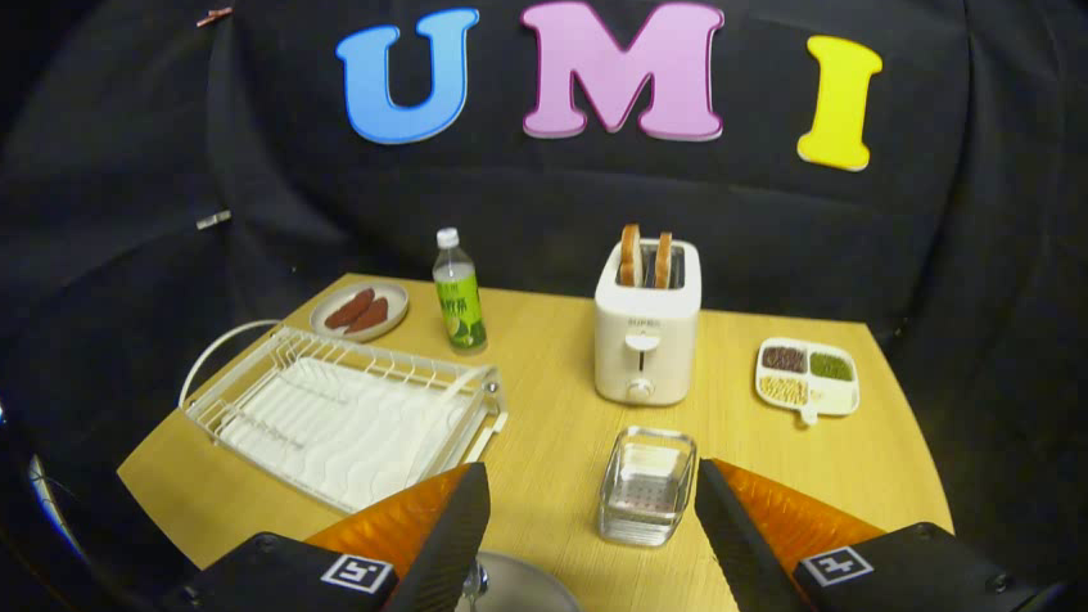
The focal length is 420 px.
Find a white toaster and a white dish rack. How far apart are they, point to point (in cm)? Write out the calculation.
White toaster: at (644, 314), depth ~ 44.4 cm
White dish rack: at (353, 417), depth ~ 46.4 cm
Gap across the image ~ 39.7 cm
Depth gap = 46.4 - 44.4 = 2.0 cm
Distance = sqrt(gap across the image**2 + depth gap**2) = sqrt(39.7**2 + 2.0**2) = 39.8 cm
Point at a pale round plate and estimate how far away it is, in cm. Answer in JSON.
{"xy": [387, 291], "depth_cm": 76.8}
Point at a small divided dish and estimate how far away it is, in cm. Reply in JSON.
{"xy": [804, 372], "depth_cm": 51.1}
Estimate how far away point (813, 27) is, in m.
0.509
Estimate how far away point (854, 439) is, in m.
0.412
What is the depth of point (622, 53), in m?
0.593
